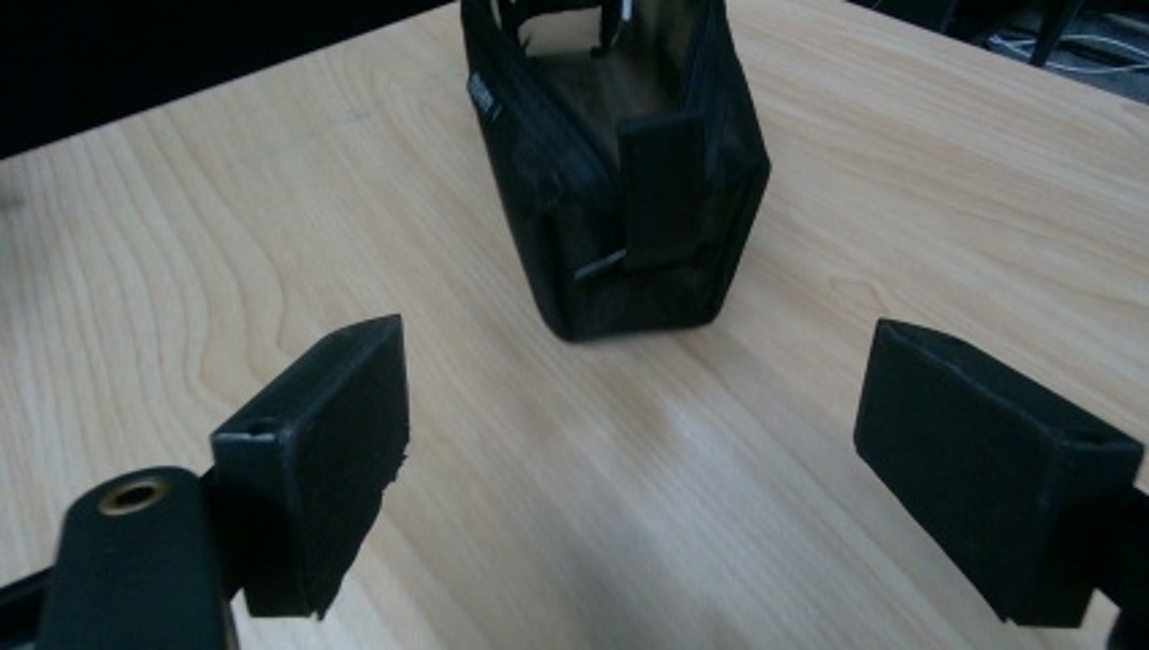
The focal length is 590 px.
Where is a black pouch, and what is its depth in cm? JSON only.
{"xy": [592, 196], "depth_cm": 14.4}
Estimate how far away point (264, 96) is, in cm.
30.7
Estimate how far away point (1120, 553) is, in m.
0.063
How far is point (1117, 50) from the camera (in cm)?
137.7
